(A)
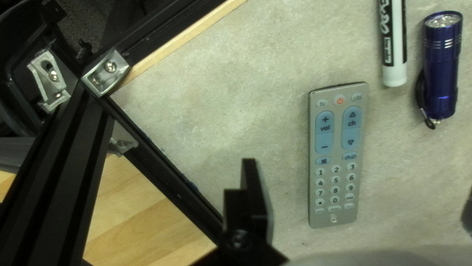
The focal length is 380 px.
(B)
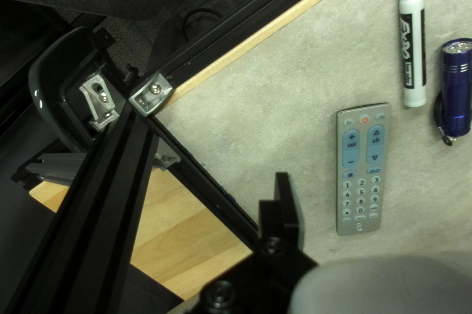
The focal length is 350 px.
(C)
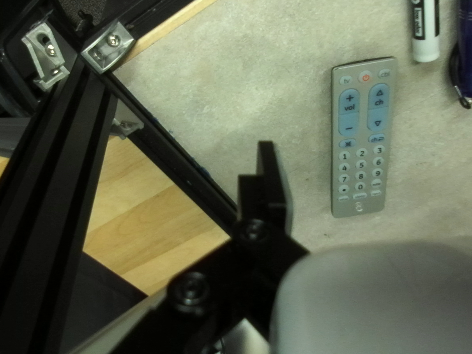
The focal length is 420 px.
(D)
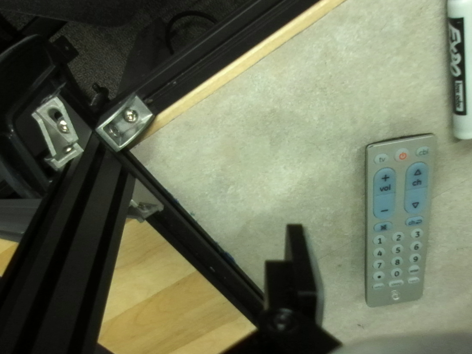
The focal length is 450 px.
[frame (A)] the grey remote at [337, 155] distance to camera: 33.6 cm
